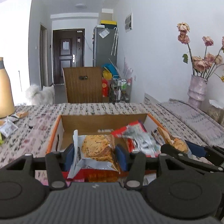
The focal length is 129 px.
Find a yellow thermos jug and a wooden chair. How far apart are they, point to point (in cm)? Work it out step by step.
Yellow thermos jug: pixel (1, 88), depth ≈ 49.7 cm
Wooden chair: pixel (83, 84), depth ≈ 121.5 cm
Difference across the image ≈ 38.3 cm
Depth difference = 121.5 - 49.7 = 71.8 cm
Distance = √(difference across the image² + depth difference²) = √(38.3² + 71.8²) = 81.4 cm
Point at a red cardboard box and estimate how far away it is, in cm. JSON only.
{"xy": [54, 136], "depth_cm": 32.7}
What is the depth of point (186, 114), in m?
0.615
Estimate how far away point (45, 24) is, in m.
2.987
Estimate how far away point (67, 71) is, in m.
1.133
